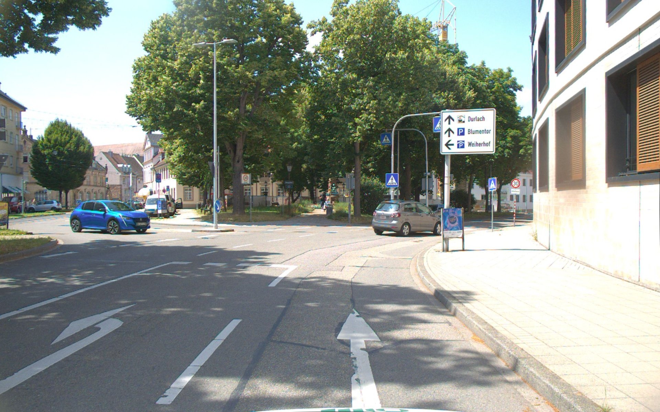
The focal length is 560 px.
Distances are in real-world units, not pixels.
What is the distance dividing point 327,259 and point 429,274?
14.6 ft

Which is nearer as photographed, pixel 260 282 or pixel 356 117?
pixel 260 282

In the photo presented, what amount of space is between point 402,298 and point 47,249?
12.2 m

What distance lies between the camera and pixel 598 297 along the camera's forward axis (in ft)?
27.0

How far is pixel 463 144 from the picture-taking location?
16.7 m

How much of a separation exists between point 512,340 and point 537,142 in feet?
54.3

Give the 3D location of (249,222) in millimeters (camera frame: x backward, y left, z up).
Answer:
(-35607, 5518, -1203)

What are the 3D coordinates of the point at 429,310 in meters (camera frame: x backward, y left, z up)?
(-8.12, -1.37, -1.51)

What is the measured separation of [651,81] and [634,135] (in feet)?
4.58

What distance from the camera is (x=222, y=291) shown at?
31.5ft

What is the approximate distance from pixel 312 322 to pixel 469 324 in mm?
2030

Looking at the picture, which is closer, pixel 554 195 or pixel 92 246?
pixel 554 195

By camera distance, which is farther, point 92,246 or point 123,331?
point 92,246

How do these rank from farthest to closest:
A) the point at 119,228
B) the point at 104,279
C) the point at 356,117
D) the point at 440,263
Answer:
the point at 356,117, the point at 119,228, the point at 440,263, the point at 104,279

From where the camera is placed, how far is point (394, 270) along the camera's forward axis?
13.2 m

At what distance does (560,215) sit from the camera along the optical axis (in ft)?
49.4

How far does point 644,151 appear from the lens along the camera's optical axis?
31.8 ft

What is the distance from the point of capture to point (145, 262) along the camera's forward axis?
1395 centimetres

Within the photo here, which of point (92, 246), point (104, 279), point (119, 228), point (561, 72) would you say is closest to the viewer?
point (104, 279)

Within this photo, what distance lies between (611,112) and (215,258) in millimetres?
10178

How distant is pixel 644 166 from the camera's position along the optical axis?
9658mm

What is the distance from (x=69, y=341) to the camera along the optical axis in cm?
618

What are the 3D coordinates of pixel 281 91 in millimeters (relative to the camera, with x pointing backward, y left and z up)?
(-42437, 4117, 8132)
